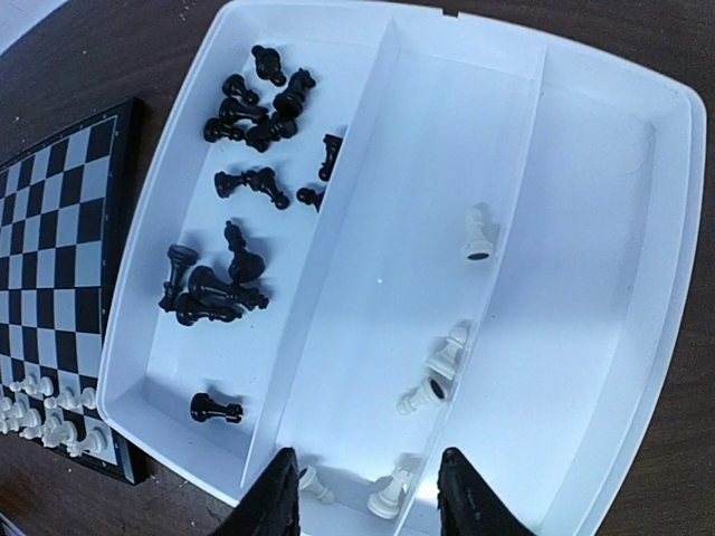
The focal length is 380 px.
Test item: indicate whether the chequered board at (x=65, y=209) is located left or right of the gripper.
Looks like left.
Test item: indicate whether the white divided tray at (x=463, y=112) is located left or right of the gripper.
Looks like right.
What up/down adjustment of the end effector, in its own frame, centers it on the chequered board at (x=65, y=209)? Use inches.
In the end effector's frame, the vertical correction needed to align with the chequered board at (x=65, y=209) is 1.4 in up.
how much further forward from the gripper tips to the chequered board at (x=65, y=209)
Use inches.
Something like 6.6 in.
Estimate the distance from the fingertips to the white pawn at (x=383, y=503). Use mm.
103 mm from the fingertips.
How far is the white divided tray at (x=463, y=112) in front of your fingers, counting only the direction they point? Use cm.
14.2 cm from the fingertips.
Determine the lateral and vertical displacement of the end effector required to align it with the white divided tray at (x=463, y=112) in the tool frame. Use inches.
Go 2.0 in to the right and 3.4 in up.
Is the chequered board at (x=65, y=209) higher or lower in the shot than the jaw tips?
The chequered board at (x=65, y=209) is higher in the shot.
